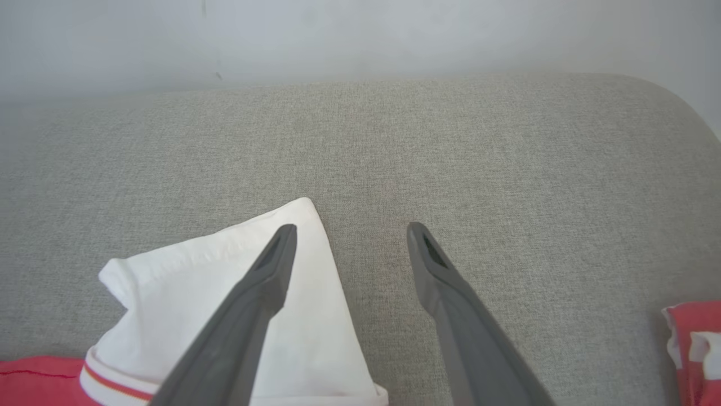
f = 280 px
Does the point at x=553, y=299 lie farther from the camera than the pale wall @ x=360, y=40? (Y/N)
N
the depth at the point at x=168, y=203?
18.2 cm
I'm wondering how far the point at x=85, y=189 is from the pale wall @ x=360, y=40.
31.7 cm
From this vantage point, how far off is the point at x=186, y=256?
15.8 cm
What distance is the point at x=501, y=49 from the camera at?
34.6 cm
Depth of the point at x=635, y=206 from the viewer?
16.7 cm
Where along the depth axis is the point at x=85, y=189, counting from the camera?
19.2 cm
What is the Euclidean distance between the point at x=501, y=49 and the point at x=635, y=206?
27.7 cm
